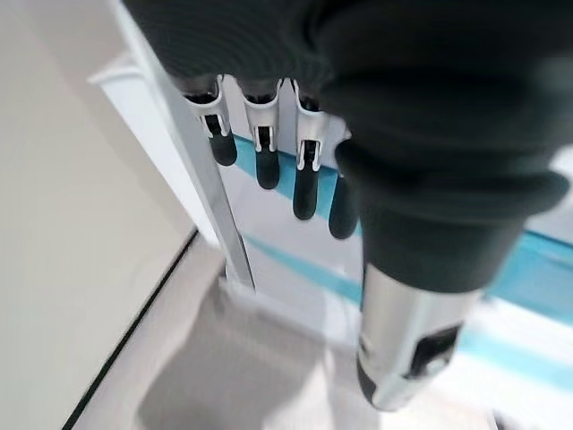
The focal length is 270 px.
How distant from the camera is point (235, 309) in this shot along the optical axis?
580 millimetres

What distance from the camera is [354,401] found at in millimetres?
515

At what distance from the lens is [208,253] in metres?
0.633

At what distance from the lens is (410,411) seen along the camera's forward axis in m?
0.509

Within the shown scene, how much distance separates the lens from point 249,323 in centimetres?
56.9

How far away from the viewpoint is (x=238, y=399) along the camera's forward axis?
508mm

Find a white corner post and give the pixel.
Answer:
(210,188)

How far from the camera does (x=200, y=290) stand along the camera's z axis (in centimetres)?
59.9

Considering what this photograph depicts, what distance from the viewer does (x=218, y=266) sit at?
24.44 inches
